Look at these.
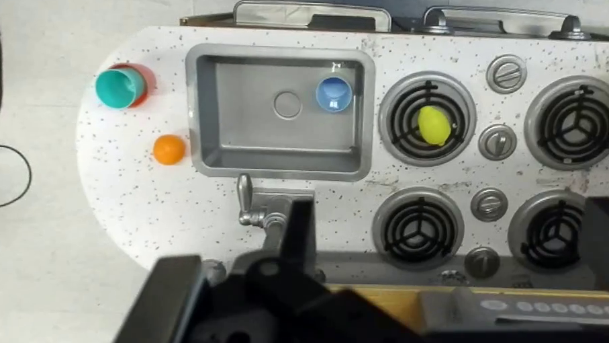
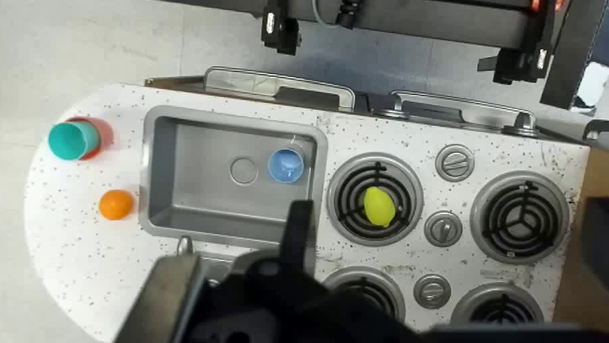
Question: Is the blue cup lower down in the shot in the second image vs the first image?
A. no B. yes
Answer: B.

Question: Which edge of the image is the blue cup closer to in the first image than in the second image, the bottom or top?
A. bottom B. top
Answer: B.

